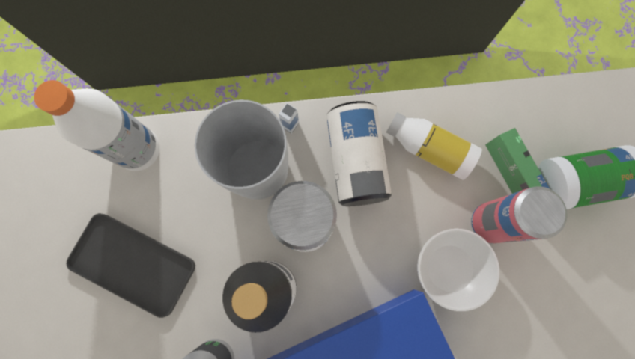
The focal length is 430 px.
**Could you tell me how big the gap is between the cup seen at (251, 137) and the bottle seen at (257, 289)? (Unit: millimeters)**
74

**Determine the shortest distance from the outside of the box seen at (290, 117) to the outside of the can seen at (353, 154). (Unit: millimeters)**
36

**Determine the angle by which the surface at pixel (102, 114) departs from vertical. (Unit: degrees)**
24

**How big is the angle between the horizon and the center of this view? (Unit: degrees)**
80

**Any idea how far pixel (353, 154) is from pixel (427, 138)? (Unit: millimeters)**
99

